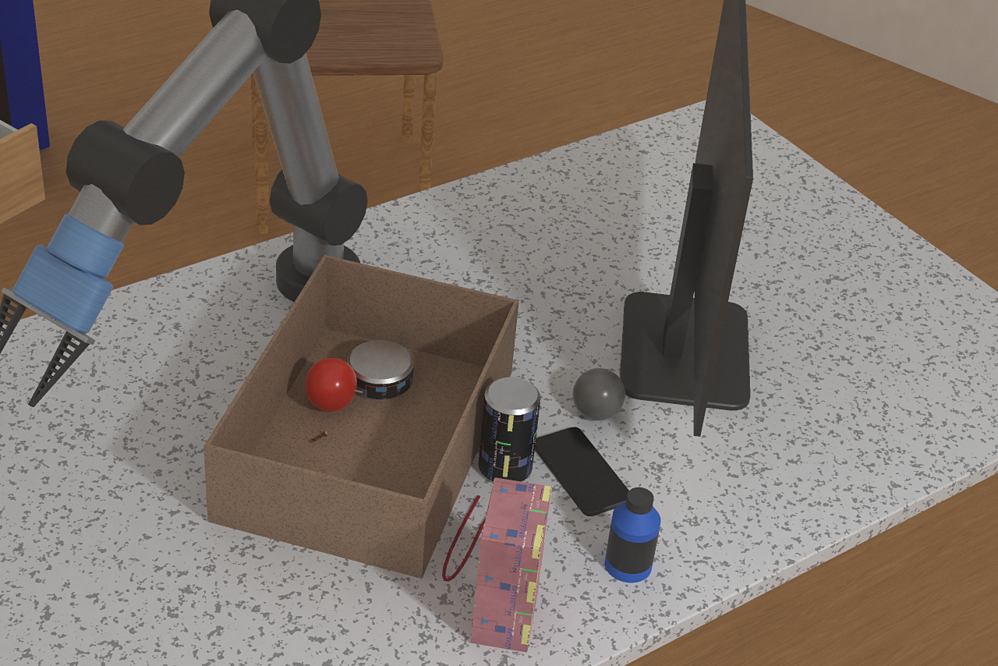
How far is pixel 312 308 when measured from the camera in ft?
6.922

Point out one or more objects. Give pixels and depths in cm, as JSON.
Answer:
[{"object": "phone", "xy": [582, 471], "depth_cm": 201.2}]

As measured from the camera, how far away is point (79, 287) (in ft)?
5.949

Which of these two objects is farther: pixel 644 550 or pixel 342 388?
pixel 342 388

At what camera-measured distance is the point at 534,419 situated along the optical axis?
1941 mm

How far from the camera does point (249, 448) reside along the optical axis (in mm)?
1989

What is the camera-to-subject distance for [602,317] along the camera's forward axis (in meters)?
2.261

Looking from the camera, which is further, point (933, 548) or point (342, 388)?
point (933, 548)

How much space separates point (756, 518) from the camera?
6.508 feet

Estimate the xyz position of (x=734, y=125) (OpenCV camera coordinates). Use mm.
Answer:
(266, -235, 1872)

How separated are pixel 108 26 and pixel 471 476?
2.991 meters

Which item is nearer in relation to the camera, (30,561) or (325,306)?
(30,561)

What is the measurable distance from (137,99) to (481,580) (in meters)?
2.888

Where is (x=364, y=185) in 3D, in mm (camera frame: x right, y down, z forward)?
(-333, -366, 4104)

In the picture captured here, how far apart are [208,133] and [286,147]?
2.239 metres

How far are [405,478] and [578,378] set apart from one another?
26.1 centimetres

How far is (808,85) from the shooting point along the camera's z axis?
15.232 ft

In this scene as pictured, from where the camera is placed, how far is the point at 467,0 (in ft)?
16.010
